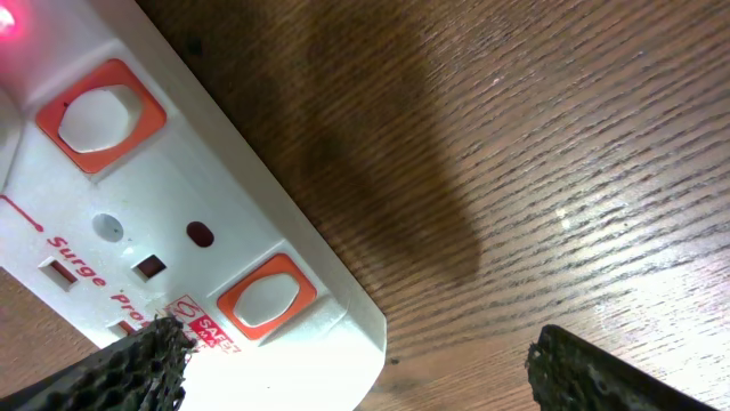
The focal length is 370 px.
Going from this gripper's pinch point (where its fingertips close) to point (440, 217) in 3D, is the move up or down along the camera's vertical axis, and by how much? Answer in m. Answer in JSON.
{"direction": "up", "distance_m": 0.031}

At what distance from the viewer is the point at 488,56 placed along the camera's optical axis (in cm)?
8.8

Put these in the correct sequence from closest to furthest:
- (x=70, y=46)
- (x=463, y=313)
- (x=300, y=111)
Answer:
1. (x=70, y=46)
2. (x=300, y=111)
3. (x=463, y=313)

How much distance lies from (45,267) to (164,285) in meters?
0.031

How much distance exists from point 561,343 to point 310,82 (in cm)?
8.5

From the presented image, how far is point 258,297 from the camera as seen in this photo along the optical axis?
0.093 m

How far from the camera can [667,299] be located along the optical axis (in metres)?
0.113

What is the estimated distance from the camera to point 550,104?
0.091 metres

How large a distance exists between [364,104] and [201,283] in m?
0.060

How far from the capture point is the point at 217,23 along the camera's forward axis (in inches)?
3.46

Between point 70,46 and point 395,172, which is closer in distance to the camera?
point 70,46

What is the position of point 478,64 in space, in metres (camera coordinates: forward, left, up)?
(0.089, -0.028, 0.034)

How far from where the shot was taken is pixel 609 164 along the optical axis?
97mm

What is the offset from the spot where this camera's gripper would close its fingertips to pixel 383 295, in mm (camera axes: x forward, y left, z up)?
(24, -7, 6)

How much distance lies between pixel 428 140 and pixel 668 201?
2.69 inches

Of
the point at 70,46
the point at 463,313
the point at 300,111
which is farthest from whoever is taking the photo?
the point at 463,313

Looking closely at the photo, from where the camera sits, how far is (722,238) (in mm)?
104

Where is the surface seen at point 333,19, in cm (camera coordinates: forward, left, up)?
(8.6, 0.7, 4.3)

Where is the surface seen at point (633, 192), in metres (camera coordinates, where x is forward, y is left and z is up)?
(0.100, -0.074, 0.003)

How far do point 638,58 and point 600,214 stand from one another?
4.1 centimetres

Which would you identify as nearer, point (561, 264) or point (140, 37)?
point (140, 37)

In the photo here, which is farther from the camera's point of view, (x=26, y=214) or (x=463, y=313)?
(x=463, y=313)

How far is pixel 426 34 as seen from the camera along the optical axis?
0.087 metres

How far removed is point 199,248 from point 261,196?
19 millimetres

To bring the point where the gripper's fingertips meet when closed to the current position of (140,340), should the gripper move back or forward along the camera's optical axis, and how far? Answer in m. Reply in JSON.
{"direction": "back", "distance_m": 0.017}

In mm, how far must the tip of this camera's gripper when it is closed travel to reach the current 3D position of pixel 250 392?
38

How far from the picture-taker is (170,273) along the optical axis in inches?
3.54
